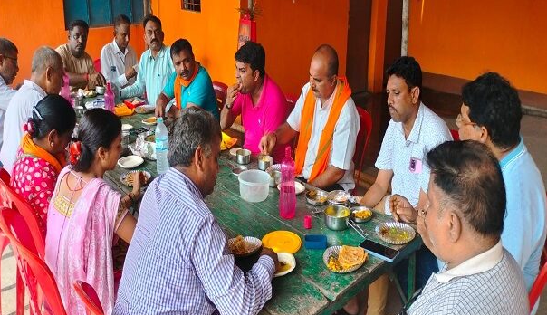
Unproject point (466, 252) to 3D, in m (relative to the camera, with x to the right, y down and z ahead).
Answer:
(0.55, 0.27, 1.44)

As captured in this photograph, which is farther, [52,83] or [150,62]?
[150,62]

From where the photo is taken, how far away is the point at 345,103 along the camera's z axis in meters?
3.34

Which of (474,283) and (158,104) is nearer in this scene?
(474,283)

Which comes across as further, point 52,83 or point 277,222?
point 52,83

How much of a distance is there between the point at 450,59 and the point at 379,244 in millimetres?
7140

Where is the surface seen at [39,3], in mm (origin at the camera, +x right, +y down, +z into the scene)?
(-3147, -2075, 6749)

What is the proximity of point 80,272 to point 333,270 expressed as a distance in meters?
1.11

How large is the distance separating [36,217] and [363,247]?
156cm

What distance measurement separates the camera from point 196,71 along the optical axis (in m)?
4.30

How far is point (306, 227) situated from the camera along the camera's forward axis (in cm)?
249

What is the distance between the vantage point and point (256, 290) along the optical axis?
1855 millimetres

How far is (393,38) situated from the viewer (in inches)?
357

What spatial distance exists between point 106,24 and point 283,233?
5960mm

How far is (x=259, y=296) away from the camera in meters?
1.85

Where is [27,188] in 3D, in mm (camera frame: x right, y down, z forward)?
(-1284, 163, 2628)

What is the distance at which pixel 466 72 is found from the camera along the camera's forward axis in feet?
27.9

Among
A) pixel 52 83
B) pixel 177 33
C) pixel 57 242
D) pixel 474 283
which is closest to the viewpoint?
pixel 474 283

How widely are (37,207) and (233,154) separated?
4.21ft

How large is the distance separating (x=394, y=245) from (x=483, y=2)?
6.93 m

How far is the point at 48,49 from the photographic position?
11.8 ft

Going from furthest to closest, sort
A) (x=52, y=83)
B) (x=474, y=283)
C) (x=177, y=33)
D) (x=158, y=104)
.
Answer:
(x=177, y=33)
(x=158, y=104)
(x=52, y=83)
(x=474, y=283)

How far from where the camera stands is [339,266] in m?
2.14
